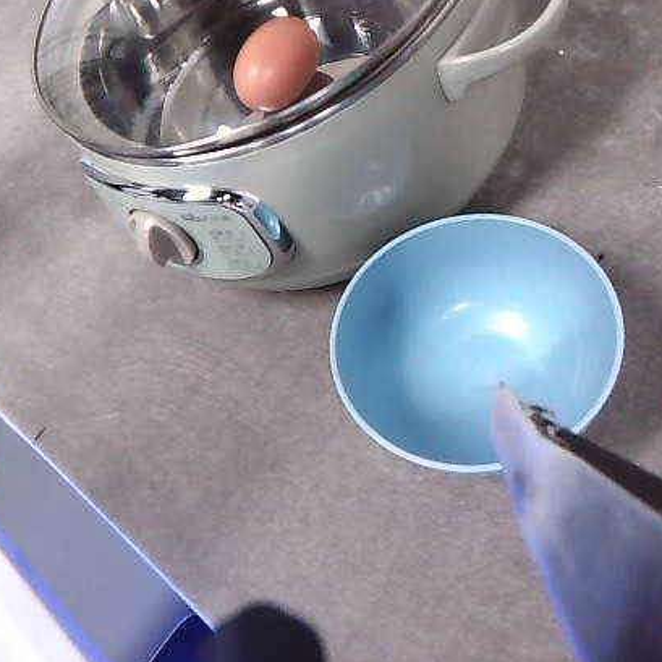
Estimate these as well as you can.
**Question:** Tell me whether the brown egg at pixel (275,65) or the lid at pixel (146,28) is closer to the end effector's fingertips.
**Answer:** The brown egg

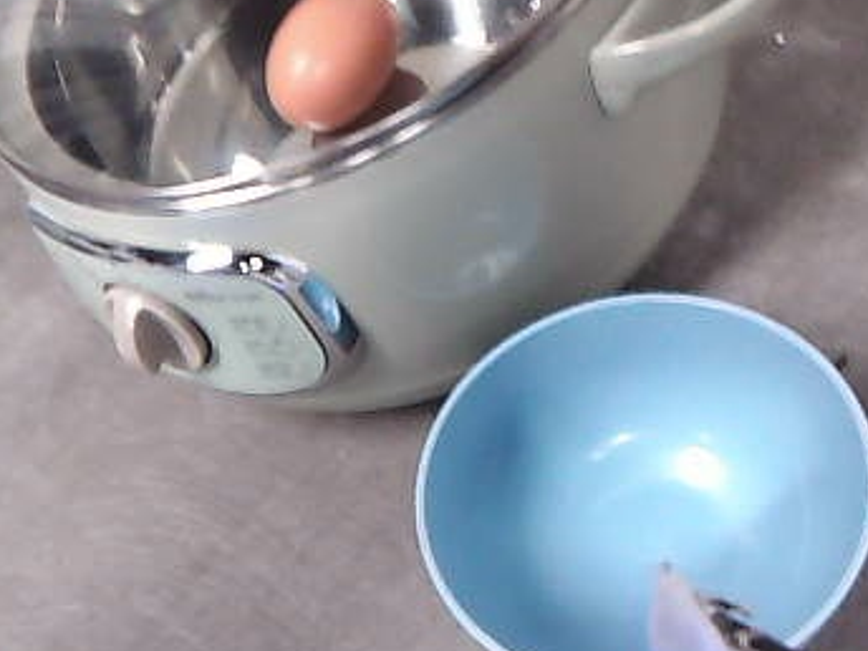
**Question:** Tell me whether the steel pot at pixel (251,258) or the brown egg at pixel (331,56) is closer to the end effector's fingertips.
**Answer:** The steel pot

